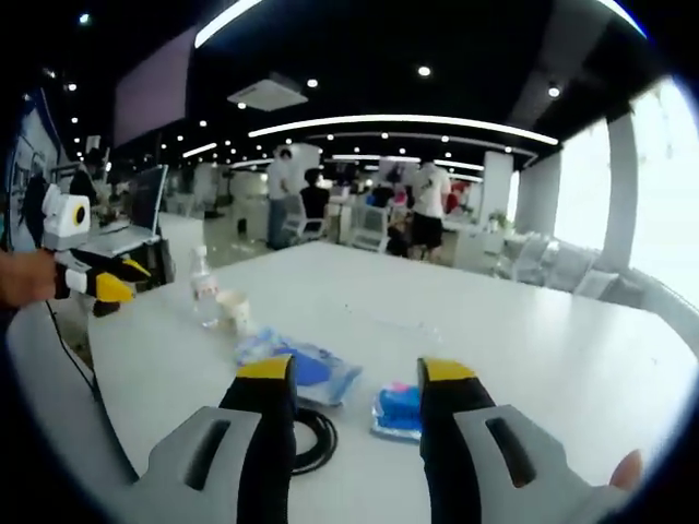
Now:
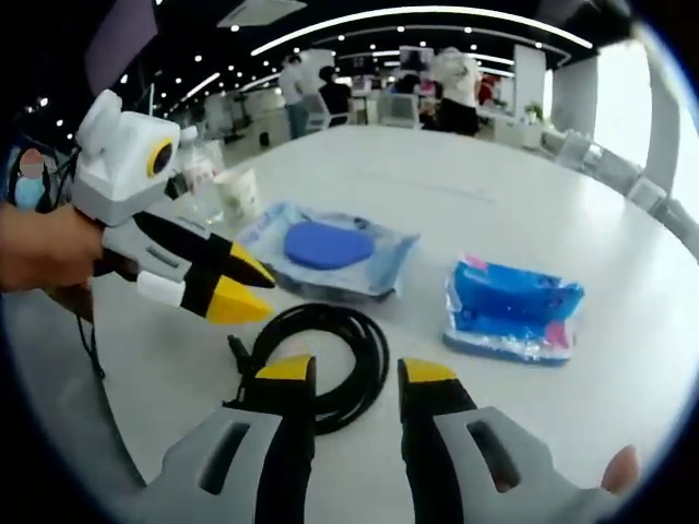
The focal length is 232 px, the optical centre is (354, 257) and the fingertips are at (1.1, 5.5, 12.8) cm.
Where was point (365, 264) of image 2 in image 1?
[325, 385]
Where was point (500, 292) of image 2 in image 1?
[408, 406]
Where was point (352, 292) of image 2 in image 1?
[316, 401]
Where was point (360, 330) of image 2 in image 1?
[321, 423]
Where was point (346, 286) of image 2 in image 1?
[313, 398]
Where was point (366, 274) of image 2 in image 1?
[325, 391]
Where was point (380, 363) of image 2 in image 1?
[332, 442]
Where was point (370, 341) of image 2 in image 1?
[327, 430]
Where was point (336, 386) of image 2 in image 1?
[306, 451]
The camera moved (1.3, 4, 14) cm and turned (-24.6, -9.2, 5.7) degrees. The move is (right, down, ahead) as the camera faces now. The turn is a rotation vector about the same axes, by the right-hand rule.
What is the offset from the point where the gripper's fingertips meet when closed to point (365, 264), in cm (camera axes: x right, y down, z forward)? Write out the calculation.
In image 1: (325, 385)
Lens distortion: too large to triangulate
Depth ≈ 23.3 cm
Right of the camera = (x − centre x) × depth ÷ focal length = (365 − 354) × 23.3 ÷ 232 = 1.1 cm
Down from the camera = (y − centre y) × depth ÷ focal length = (264 − 257) × 23.3 ÷ 232 = 0.7 cm
From the fingertips = (right, down, depth) − fingertips = (1.1, 0.7, 23.3) − (1.1, 5.5, 12.8) = (0.0, -4.8, 10.5) cm
Is that point where the fingertips would close? no
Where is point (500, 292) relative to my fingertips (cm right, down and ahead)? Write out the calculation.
In image 1: (408, 406)
Lens distortion: too large to triangulate
Depth ≈ 16.0 cm
Right of the camera ≈ 11.9 cm
Down from the camera ≈ 2.8 cm
From the fingertips = (right, down, depth) − fingertips = (11.9, 2.8, 16.0) − (1.1, 5.5, 12.8) = (10.8, -2.7, 3.2) cm
Is that point where the fingertips would close? no
